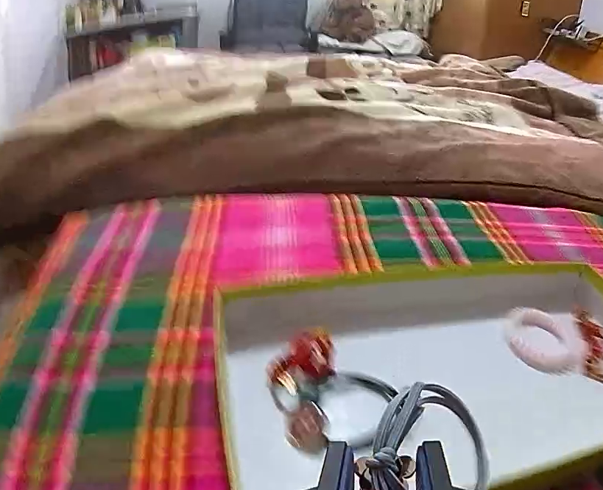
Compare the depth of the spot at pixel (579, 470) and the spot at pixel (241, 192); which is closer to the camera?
The spot at pixel (579, 470).

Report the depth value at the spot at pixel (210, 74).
123.7 cm.

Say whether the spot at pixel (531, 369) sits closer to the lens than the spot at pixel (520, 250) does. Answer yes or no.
Yes.

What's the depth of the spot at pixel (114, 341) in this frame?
26.9 cm.

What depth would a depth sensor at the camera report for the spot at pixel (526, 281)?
30.0 cm.

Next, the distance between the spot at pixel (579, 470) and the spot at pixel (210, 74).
129.4 cm.

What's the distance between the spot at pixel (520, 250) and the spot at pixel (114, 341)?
34.3 cm.

